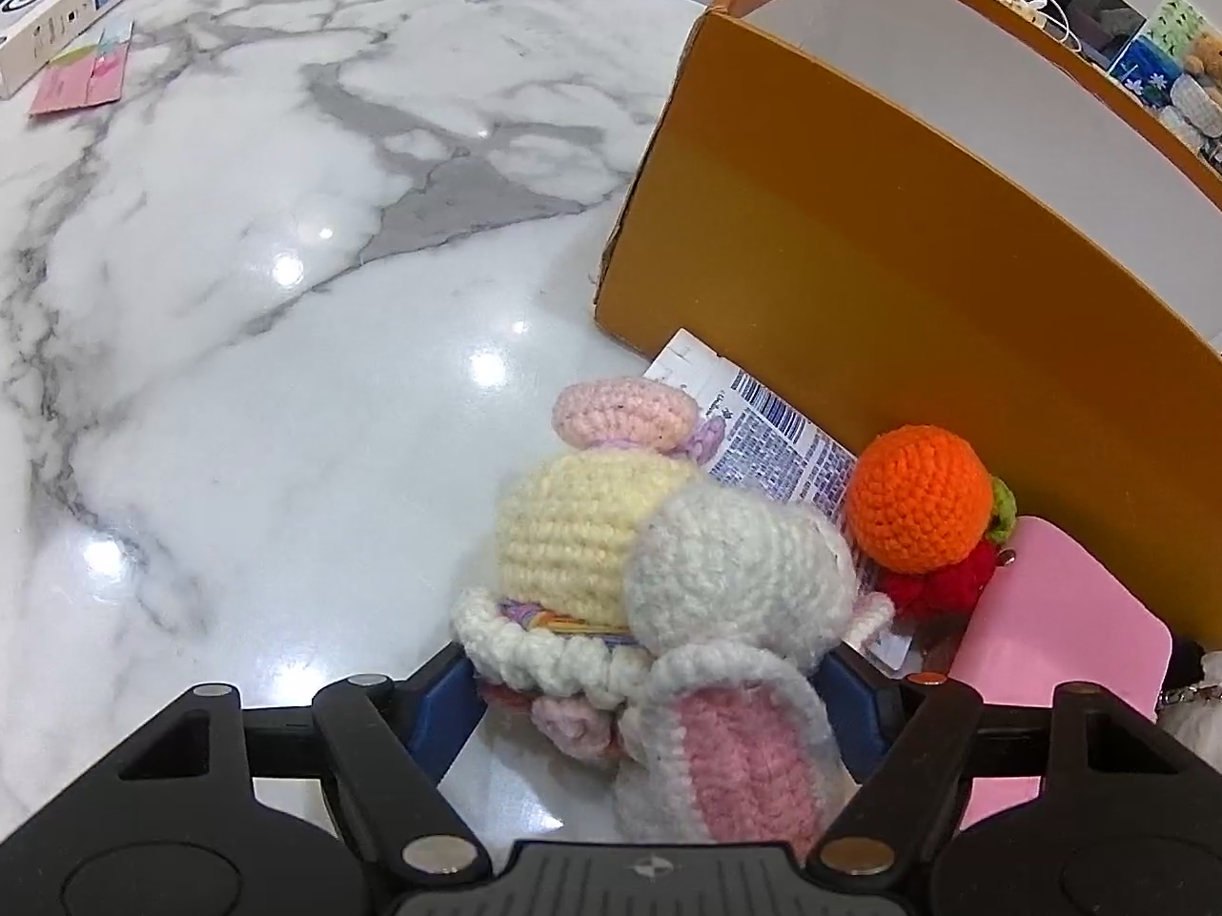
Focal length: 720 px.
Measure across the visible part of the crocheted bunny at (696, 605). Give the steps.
Physical size ≈ 6.1 cm
Edge pixels: (565, 752), (786, 506)
Size in pixels = sqrt((786 - 565)^2 + (752 - 506)^2) = 331 px
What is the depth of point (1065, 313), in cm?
15.1
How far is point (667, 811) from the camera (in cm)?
11.5
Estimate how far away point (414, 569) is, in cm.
17.3
